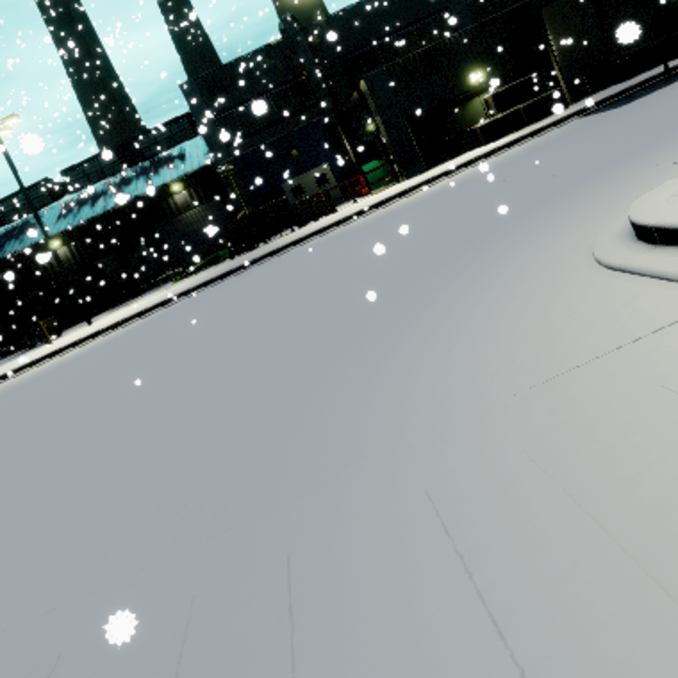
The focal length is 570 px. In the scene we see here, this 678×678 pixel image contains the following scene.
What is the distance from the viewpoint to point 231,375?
751cm

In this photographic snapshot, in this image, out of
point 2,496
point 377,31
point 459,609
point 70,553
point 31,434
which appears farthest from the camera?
point 377,31

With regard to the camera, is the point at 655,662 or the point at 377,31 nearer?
the point at 655,662

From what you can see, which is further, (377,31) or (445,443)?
(377,31)

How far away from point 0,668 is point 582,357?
4.03 metres

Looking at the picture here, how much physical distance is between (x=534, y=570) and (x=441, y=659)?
0.52 meters

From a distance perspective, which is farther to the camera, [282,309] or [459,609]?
[282,309]

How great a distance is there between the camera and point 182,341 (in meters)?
11.7

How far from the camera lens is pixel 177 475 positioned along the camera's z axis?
5.07 metres

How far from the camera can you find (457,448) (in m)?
3.62

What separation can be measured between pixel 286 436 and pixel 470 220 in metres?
7.15

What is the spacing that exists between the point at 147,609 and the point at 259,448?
1.63 m

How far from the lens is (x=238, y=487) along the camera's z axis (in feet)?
14.4

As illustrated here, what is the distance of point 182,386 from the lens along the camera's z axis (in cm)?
809

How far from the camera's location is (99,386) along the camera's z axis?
1106 cm

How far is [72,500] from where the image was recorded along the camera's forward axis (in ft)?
18.4

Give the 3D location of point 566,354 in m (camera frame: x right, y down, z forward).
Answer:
(1.54, 0.06, 4.16)

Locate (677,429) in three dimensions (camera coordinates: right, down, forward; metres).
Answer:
(1.59, 0.39, 2.99)

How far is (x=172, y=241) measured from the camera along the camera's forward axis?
39.7m

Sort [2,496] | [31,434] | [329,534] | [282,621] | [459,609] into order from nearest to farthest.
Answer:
[459,609], [282,621], [329,534], [2,496], [31,434]

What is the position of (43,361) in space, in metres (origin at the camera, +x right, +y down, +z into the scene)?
(-11.12, 0.75, 20.77)

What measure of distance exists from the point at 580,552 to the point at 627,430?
86 cm

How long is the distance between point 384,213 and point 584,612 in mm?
17246
